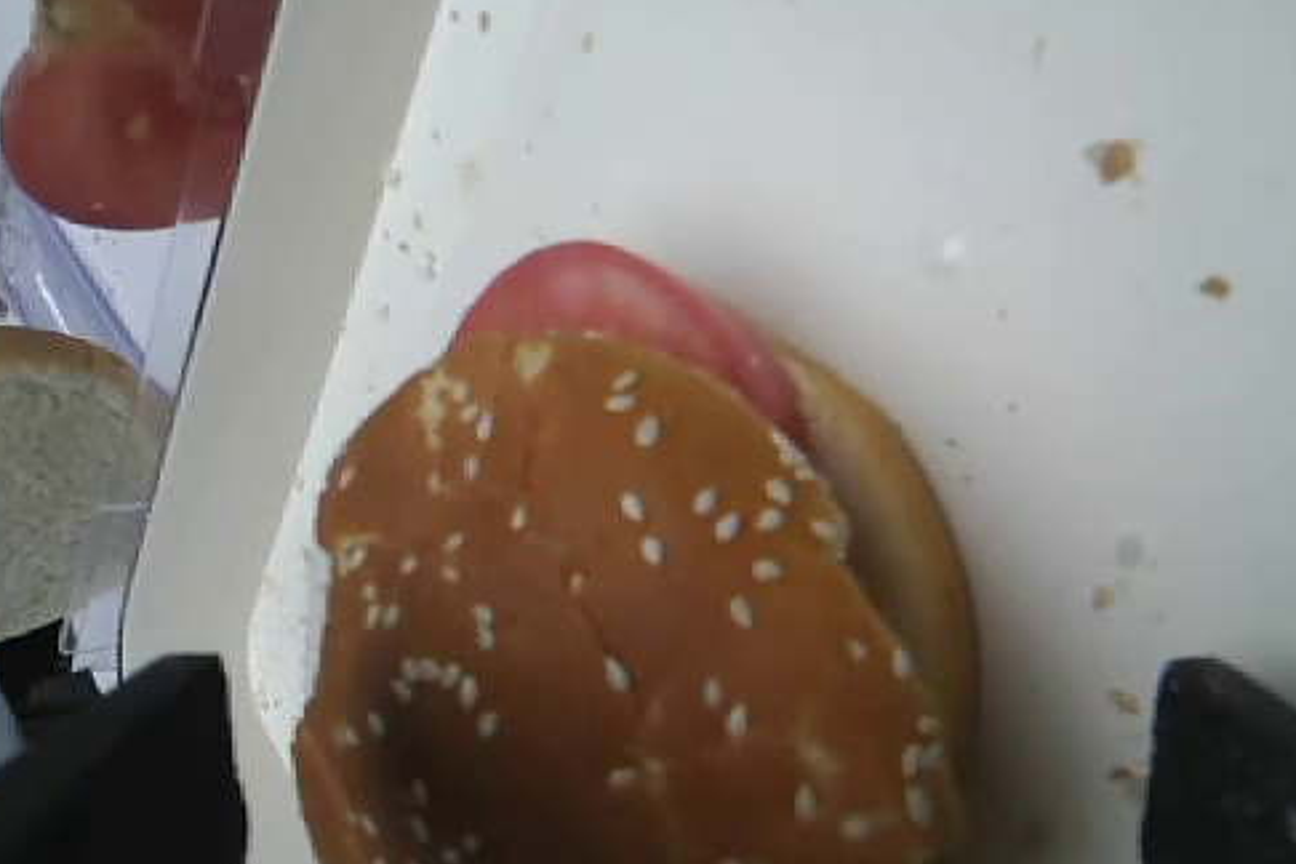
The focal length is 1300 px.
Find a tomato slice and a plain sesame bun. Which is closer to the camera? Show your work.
Tomato slice: at (577, 284), depth ≈ 16.1 cm
Plain sesame bun: at (625, 769), depth ≈ 11.7 cm
Depths: 11.7 < 16.1
Answer: plain sesame bun
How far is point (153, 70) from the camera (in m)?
0.239
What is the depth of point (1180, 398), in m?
0.132
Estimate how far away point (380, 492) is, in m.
0.143
